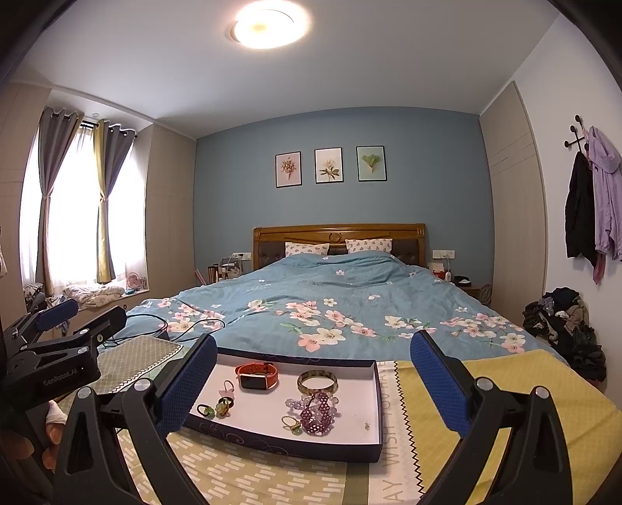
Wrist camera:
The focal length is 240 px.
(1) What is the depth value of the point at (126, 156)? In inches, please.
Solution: 74.7 in
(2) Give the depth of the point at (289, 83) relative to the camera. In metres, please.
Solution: 1.741 m
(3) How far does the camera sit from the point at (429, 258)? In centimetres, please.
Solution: 223.3 cm
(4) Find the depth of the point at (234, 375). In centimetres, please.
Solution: 36.3 cm
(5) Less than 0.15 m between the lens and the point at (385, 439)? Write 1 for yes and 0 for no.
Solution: 0
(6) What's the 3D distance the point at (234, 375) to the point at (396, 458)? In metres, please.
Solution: 0.286 m
